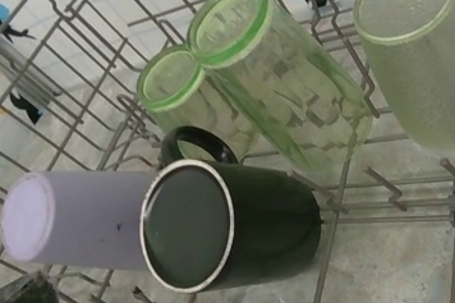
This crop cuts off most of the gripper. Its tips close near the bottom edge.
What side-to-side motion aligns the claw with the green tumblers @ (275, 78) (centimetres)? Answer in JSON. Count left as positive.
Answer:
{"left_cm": 1.2}
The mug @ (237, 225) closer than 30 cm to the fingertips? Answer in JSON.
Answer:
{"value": true}
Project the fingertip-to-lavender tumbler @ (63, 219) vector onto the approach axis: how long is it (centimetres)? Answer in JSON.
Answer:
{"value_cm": 19.4}
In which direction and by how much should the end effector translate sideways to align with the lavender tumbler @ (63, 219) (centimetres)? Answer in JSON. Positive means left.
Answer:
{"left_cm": 15.2}
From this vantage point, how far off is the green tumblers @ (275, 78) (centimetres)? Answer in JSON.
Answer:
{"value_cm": 31.4}
